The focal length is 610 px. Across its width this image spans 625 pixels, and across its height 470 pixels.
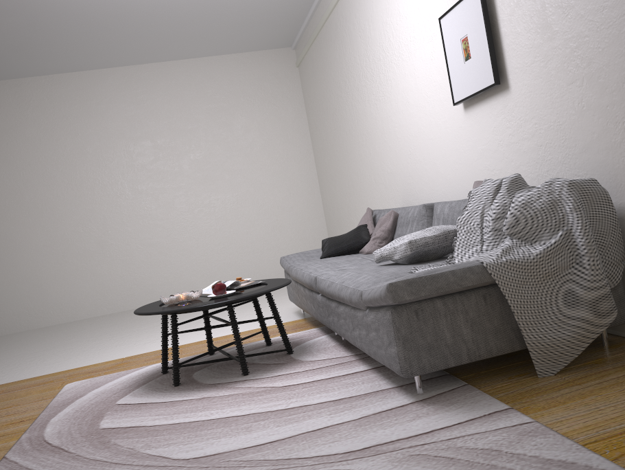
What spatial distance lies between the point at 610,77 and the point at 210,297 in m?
2.35

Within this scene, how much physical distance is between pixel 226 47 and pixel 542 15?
5839 mm

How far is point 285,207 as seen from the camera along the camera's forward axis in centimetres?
860

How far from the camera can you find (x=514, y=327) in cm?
250

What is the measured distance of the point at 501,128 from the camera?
11.6ft

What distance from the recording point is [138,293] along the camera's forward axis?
8230 mm

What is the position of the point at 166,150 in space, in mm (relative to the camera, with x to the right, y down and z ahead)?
(-1979, -1149, 8292)

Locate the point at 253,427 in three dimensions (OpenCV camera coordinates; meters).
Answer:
(-0.24, 0.77, 2.46)

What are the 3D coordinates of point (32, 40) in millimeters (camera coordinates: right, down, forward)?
(-3044, -2110, 6688)

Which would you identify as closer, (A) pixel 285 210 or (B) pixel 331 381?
(B) pixel 331 381

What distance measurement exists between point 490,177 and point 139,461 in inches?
101

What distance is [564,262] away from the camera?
248cm

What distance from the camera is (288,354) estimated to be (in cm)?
367

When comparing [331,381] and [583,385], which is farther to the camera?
[331,381]

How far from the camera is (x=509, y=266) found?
2.44 metres

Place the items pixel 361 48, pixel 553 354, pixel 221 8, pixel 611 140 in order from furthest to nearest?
pixel 221 8 → pixel 361 48 → pixel 611 140 → pixel 553 354

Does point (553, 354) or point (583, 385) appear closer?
point (583, 385)

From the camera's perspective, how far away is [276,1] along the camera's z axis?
672 cm

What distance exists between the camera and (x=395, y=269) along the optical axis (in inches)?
121

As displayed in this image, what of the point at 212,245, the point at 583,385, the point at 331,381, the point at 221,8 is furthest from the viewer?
the point at 212,245

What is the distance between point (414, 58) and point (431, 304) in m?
2.70

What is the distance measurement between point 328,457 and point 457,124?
269 cm

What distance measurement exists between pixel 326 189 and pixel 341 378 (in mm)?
5479
